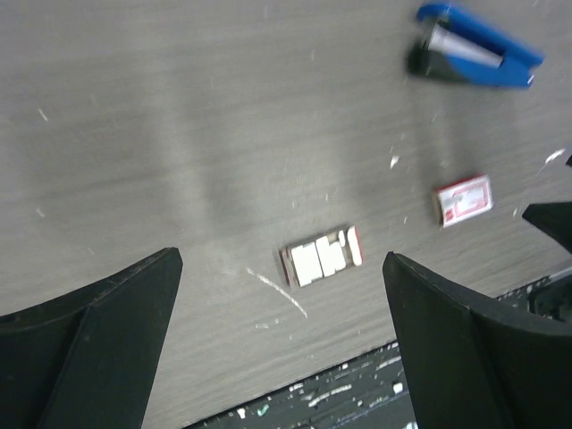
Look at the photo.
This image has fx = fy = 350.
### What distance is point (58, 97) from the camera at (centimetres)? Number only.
25.8

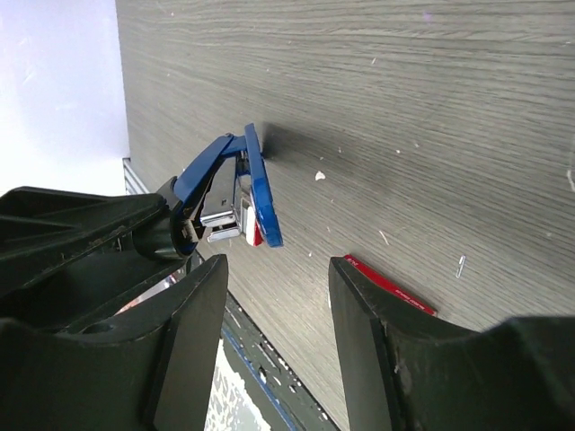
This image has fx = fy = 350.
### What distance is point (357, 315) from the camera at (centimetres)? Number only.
9.2

